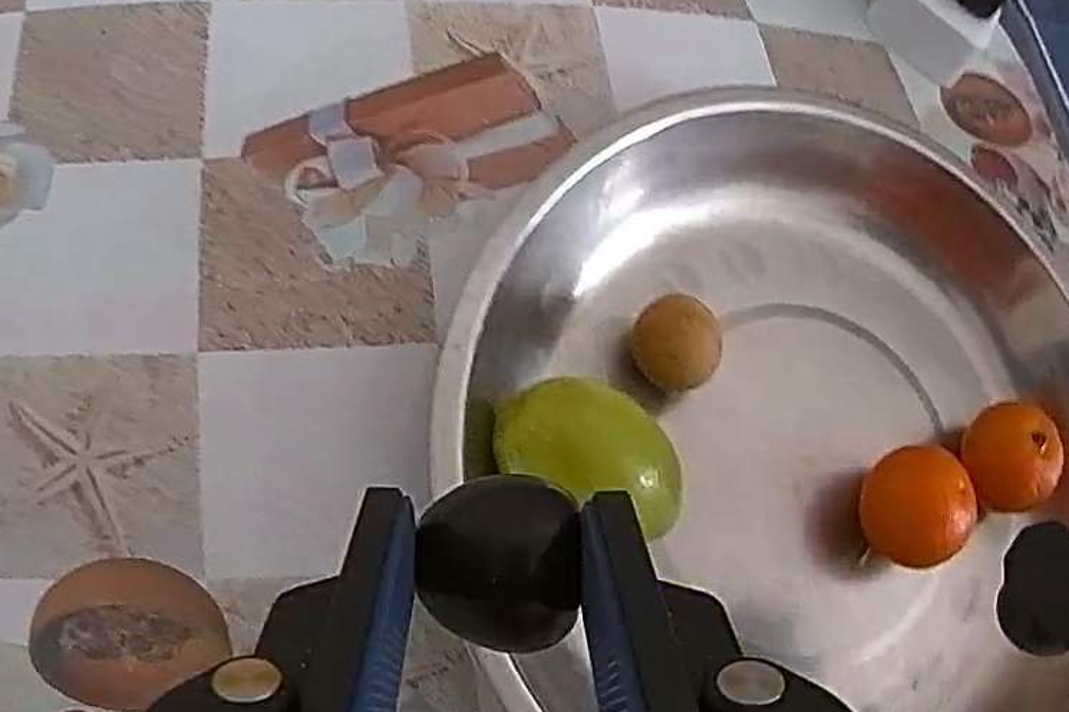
(1) width of the small round brown fruit near (673, 336)?
(A) 1.3 centimeters
(B) 0.7 centimeters
(C) 5.5 centimeters
(D) 2.7 centimeters
Solution: (D) 2.7 centimeters
(2) The tangerine near (920, 504) is how far from the small round brown fruit near (673, 336)?
(A) 8.6 centimeters
(B) 13.5 centimeters
Solution: (A) 8.6 centimeters
(3) Camera-to-tangerine near (920, 504) range?
(A) 15.4 centimeters
(B) 22.1 centimeters
(C) 31.7 centimeters
Solution: (B) 22.1 centimeters
